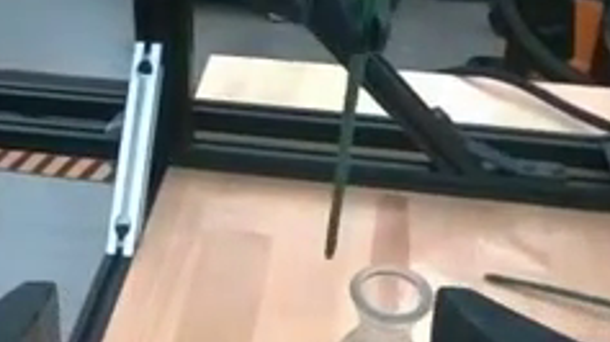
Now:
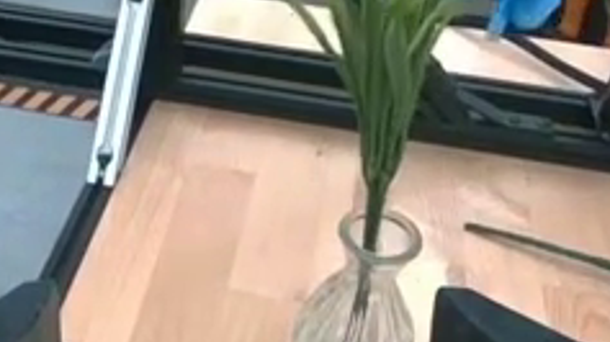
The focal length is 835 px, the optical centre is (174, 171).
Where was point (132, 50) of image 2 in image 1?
[144, 120]
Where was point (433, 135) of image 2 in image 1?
[446, 186]
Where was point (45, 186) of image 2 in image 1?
[66, 250]
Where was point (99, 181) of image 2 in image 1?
[118, 251]
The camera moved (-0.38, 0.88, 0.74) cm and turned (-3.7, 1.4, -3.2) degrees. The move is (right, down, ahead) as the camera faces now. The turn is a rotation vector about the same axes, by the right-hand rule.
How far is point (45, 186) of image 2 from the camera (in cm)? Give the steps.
In image 1: (66, 250)
Lens distortion: small
With the camera's turn undone = (66, 250) rotated by (3.7, -1.4, 3.2) degrees = (43, 189)
Shift in y = 189 - 186 = 3 px, too small to triangulate
Depth by eye ≈ 182.5 cm
